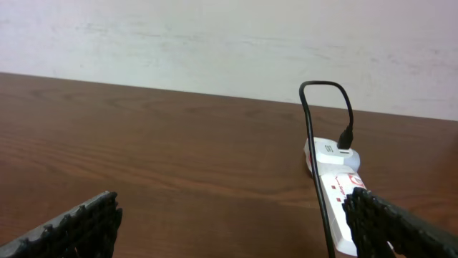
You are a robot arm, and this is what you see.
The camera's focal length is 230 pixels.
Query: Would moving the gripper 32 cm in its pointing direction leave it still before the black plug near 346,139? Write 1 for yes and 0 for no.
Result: 0
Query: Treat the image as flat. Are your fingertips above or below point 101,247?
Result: The fingertips appear above point 101,247 in the image.
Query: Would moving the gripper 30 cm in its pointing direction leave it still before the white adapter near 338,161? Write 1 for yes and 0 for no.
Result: 0
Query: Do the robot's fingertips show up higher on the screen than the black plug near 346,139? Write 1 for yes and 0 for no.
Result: 0.
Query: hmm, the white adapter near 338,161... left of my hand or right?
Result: I'd say right.
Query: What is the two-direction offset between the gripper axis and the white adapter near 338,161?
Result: Move the gripper 152 mm to the right and 103 mm down.
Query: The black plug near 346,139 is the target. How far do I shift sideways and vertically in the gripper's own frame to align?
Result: The in-plane displacement from the gripper axis to the black plug near 346,139 amounts to 168 mm to the right and 81 mm down.
